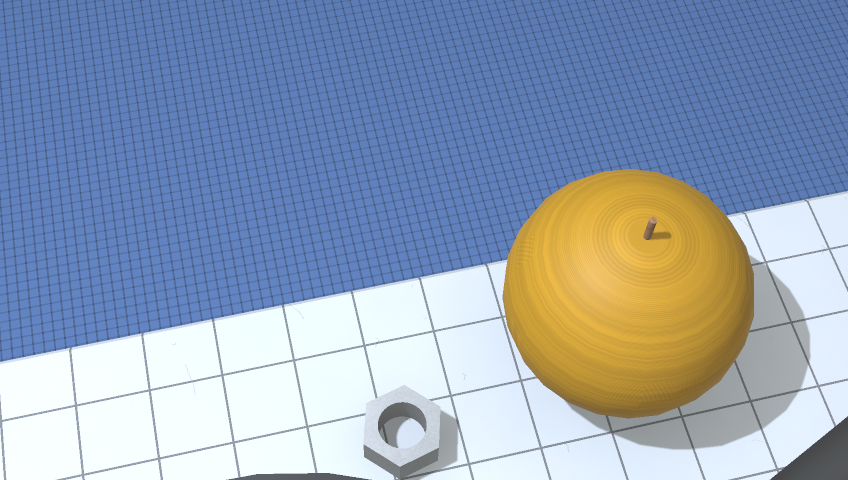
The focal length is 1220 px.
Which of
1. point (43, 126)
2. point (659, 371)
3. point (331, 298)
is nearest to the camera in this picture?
point (659, 371)

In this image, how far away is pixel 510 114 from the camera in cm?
142.5

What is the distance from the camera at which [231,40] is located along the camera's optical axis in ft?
4.829

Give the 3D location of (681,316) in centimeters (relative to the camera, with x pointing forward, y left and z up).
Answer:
(37.4, -7.9, -2.4)

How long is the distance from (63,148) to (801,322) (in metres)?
1.098

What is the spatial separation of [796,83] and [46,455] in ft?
3.979

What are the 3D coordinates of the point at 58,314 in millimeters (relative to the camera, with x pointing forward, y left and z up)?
(1288, 387, -79)

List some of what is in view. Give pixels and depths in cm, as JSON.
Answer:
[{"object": "nut", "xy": [401, 407], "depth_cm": 42.3}]

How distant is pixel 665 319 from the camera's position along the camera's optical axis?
37.3 cm

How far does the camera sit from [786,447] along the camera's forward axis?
0.428 metres

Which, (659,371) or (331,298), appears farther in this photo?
(331,298)

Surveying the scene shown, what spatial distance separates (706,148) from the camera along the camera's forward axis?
140.7cm

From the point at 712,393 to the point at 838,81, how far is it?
1.121 meters

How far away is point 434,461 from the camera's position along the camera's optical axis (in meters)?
0.422

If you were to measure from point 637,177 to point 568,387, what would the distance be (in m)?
0.072

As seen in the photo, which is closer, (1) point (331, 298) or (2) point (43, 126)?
(1) point (331, 298)

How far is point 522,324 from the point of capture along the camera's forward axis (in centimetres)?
39.6

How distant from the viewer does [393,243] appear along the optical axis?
133.7cm
